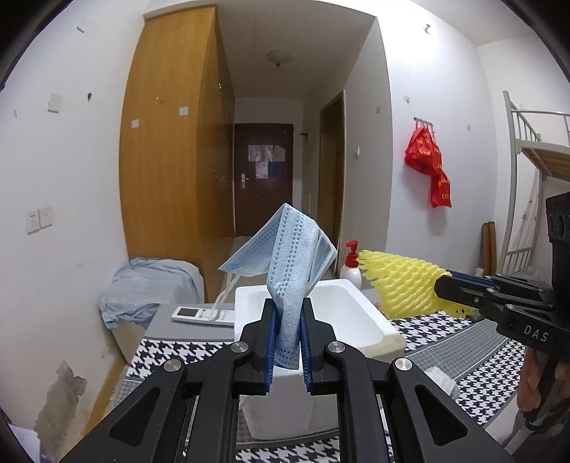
the tabletop near x=445, y=335 camera range: 0.39 m
sensor-to-blue face mask near x=285, y=256 distance: 0.12 m
the white foam box near x=356, y=321 depth: 0.27 m
the spot at pixel x=319, y=295 distance from lens: 0.33 m
the spot at pixel x=232, y=170 distance to camera: 3.57 m
depth of the spot at pixel x=278, y=133: 3.48 m
the spot at pixel x=439, y=112 z-depth: 1.18 m
